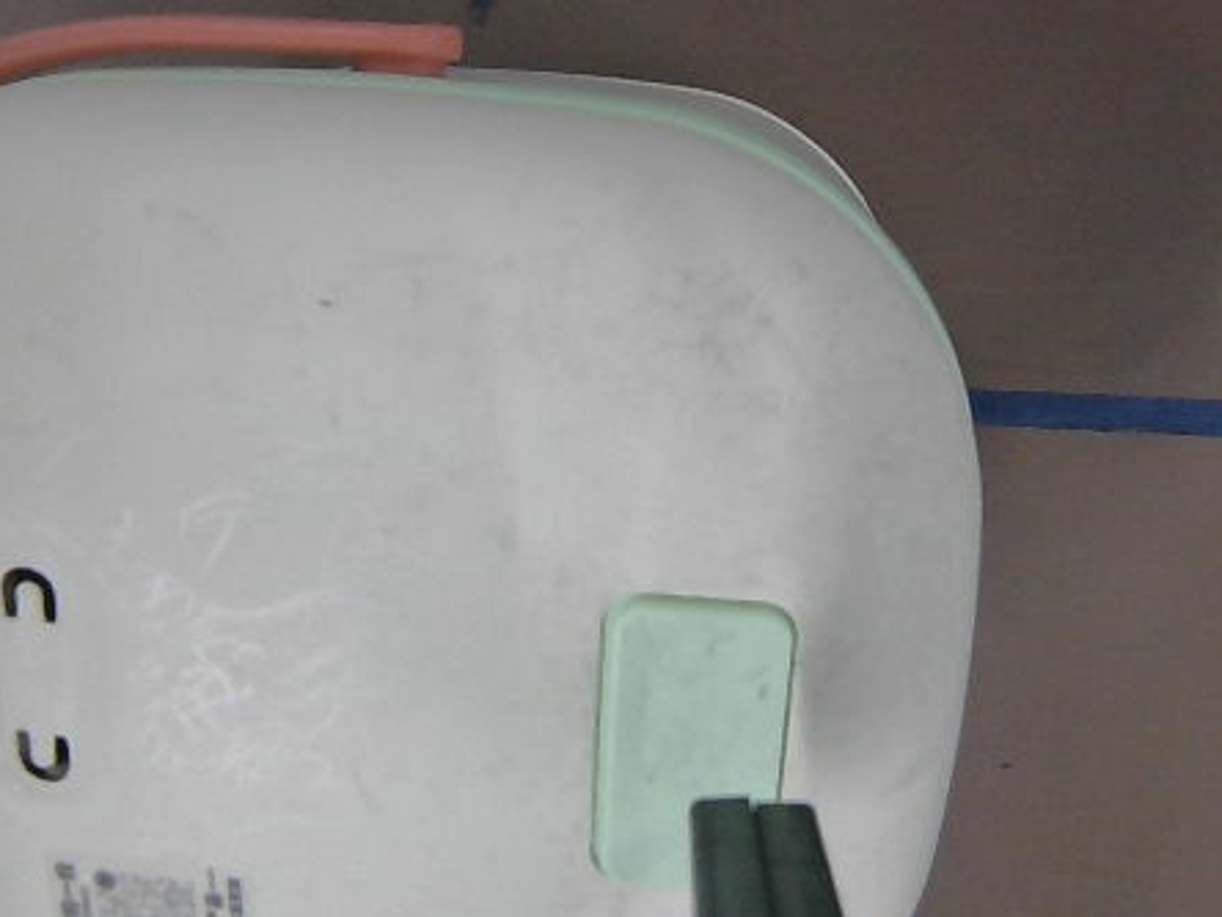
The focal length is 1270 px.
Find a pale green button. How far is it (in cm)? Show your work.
Position in the image: (697, 667)
Edges: (598, 737), (782, 749)
Span in the image = √((782 − 598)² + (749 − 737)²) = 184 px
Physical span ≈ 2.5 cm
Depth = focal length × physical span ÷ span in the image = 1270 × 2.5 ÷ 184 = 17.3 cm
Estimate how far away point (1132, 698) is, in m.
0.364
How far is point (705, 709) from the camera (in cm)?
17.1
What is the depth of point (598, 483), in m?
0.164
